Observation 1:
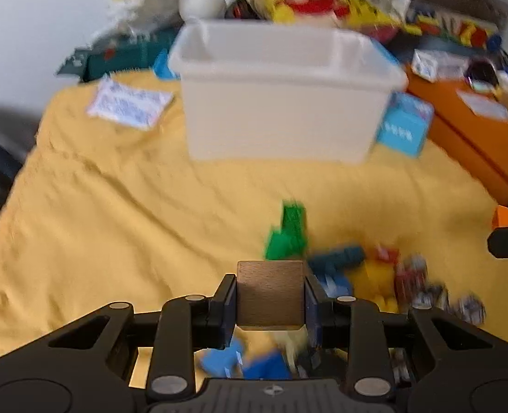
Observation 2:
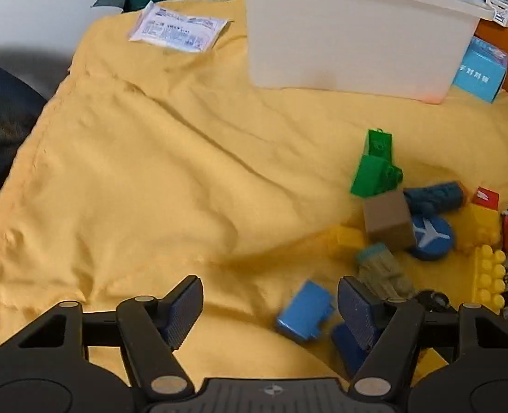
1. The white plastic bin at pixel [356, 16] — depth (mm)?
285 mm
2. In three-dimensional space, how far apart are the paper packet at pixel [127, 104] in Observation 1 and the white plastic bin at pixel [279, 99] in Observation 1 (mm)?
254 mm
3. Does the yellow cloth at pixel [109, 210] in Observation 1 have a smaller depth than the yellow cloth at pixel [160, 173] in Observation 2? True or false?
false
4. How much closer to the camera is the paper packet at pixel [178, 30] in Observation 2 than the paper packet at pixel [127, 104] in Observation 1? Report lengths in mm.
73 mm
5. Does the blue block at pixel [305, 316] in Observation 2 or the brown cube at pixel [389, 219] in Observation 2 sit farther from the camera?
the brown cube
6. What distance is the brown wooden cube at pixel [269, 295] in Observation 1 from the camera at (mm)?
140 mm
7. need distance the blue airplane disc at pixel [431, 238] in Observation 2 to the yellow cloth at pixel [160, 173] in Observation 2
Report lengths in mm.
208 mm
